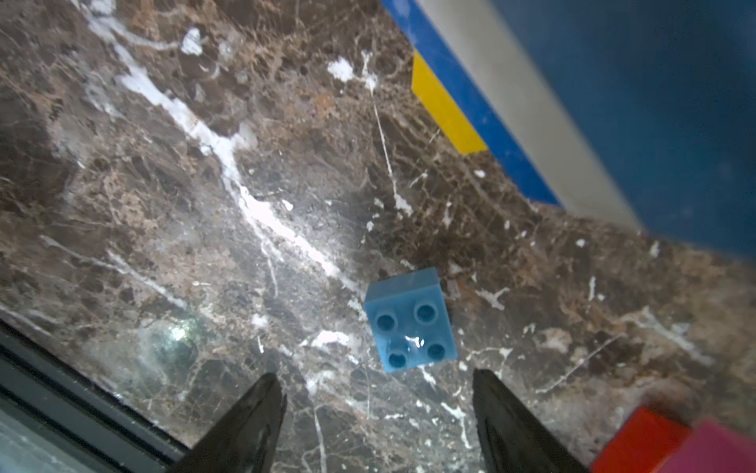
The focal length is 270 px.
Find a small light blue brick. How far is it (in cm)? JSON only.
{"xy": [410, 319], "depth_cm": 10.8}
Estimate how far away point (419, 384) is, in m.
0.137
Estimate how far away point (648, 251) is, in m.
0.110
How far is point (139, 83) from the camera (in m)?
0.115
